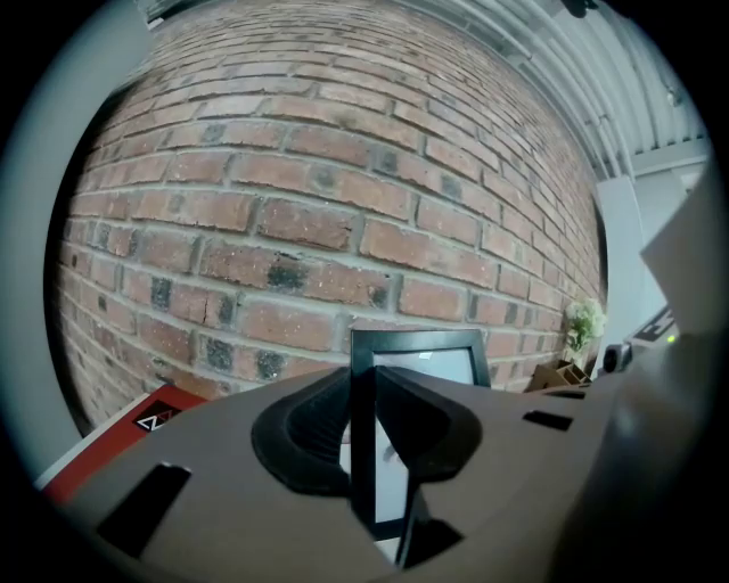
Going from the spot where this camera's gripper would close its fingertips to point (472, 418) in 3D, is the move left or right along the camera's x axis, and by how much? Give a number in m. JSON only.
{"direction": "right", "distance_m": 0.029}

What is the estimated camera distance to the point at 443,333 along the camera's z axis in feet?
0.39

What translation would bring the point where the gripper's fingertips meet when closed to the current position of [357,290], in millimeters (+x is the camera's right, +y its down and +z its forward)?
(-14, -49, 87)

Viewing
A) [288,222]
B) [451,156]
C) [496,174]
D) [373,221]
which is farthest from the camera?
[496,174]

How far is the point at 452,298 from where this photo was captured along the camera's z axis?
226 mm

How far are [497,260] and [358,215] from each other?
0.793ft

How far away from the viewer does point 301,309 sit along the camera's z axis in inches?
7.26

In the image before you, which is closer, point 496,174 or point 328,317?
point 328,317

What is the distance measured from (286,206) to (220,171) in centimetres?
10.9

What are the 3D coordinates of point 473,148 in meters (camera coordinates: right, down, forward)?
(0.203, -0.255, 0.231)

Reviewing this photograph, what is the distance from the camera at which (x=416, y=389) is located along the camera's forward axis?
71 mm

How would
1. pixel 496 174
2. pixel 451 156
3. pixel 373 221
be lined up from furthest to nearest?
pixel 496 174
pixel 451 156
pixel 373 221

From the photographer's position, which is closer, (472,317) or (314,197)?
(314,197)

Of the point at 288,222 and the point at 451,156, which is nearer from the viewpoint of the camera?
the point at 288,222

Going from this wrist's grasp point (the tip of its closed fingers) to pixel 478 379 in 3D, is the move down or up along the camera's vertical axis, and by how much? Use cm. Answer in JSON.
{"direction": "down", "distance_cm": 2.2}

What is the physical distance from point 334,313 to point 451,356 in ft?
0.42

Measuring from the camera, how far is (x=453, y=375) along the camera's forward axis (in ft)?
0.38

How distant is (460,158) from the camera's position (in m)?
0.22

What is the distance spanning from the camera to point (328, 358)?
0.631 feet

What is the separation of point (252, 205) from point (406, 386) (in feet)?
0.74

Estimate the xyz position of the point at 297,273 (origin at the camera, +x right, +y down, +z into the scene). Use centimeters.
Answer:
(-7.1, -1.5, 18.3)

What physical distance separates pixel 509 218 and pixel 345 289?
0.33 m

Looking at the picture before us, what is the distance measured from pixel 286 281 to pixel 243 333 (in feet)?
0.26

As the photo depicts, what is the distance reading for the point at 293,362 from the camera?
0.18 m

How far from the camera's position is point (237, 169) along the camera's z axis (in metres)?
0.16

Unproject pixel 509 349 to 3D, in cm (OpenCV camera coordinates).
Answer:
(28.9, 12.2, 26.5)

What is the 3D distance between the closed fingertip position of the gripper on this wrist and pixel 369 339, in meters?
0.02
